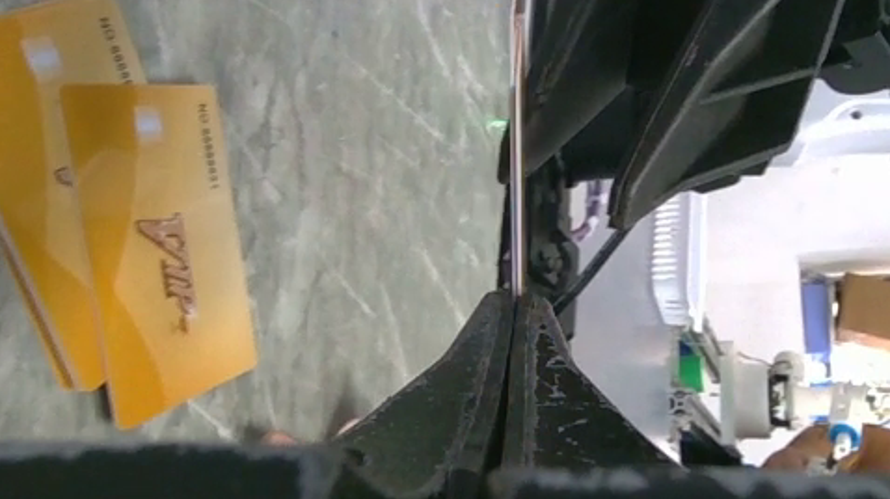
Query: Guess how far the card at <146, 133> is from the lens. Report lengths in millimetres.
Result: The camera sees the card at <146, 133> at a depth of 211 mm.
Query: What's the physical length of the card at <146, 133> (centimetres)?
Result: The maximum extent of the card at <146, 133> is roughly 8.5 cm.
